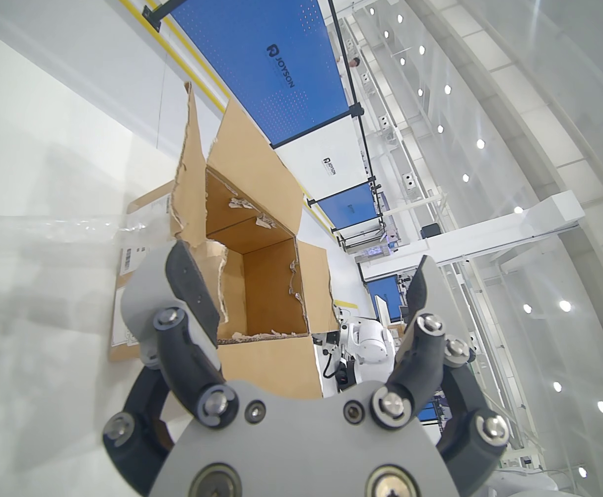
> Note to self: check how much farther pixel (537, 274) is from the camera than pixel (368, 214).
about 1.40 metres
> Q: distance between pixel (85, 19) and pixel (368, 214)?
about 4.29 metres
> Which of pixel (507, 371) and pixel (432, 90) is the camera farther from?
pixel (432, 90)
> Which is nearer to us in this shot, pixel (85, 19) or pixel (496, 141)?
pixel (85, 19)
> please estimate depth for pixel (302, 134)
about 2.60 metres
> Next, the distance between pixel (432, 90) and pixel (496, 141).
about 2.76 metres
> How far is pixel (537, 274) away from pixel (302, 134)?
about 7.51 metres
